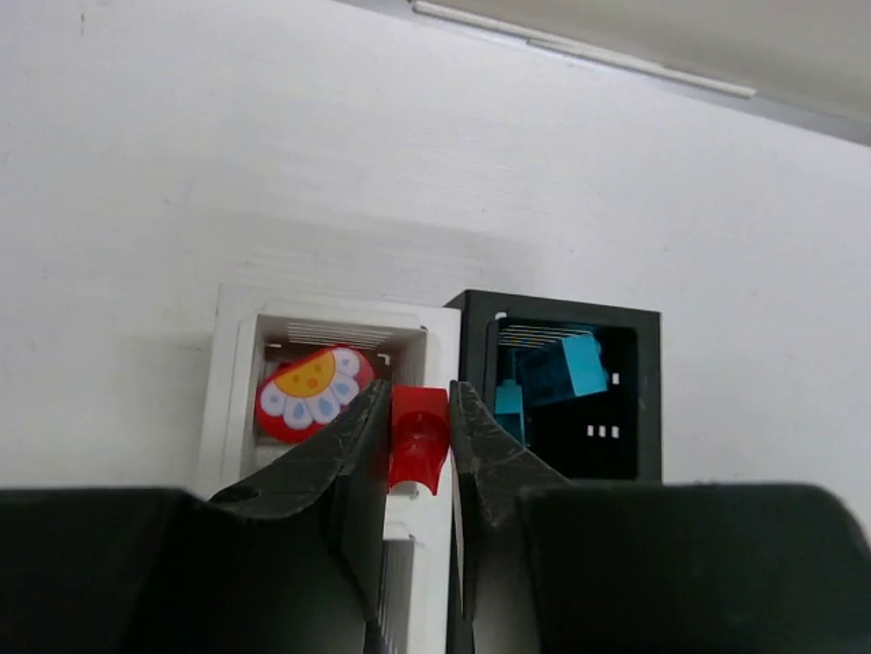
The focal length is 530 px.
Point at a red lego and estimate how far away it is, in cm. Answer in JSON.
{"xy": [418, 436], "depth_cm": 13.9}
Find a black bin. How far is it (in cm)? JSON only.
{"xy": [640, 341], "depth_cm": 26.9}
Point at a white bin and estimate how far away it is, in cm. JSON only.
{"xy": [234, 382], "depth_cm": 21.9}
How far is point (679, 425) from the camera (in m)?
0.416
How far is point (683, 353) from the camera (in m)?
0.427
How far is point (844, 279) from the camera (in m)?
0.481
